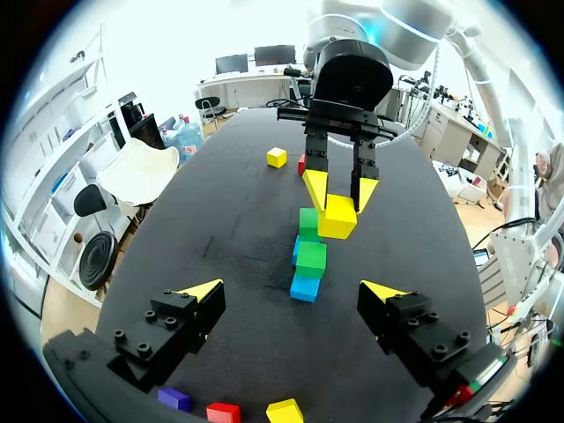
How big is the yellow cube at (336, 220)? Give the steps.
Actual span ≈ 4.1 cm
Opposite edges: (335, 237), (340, 196)
Span in the image = sqrt((340 - 335)^2 + (237 - 196)^2) = 41 px
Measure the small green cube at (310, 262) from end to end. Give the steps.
Actual span ≈ 4.1 cm
Opposite edges: (309, 278), (313, 242)
Span in the image = sqrt((313 - 309)^2 + (278 - 242)^2) = 36 px
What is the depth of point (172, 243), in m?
0.27
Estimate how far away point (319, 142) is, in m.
0.17
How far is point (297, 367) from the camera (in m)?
0.16
